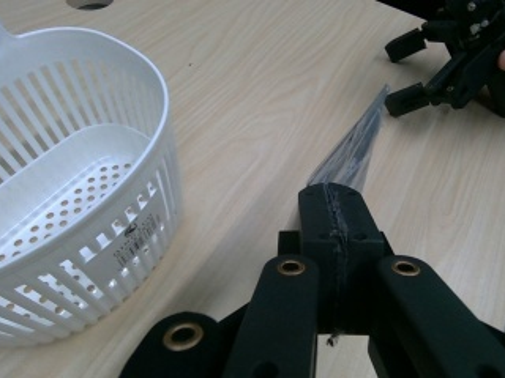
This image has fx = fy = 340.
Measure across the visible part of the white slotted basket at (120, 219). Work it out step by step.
Real size ~ 17.0 cm
Edges: (71, 29), (71, 333)
Apparent size = 333 - 29 = 304 px
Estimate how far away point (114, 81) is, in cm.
21.7
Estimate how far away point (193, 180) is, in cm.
26.9
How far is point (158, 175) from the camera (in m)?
0.172
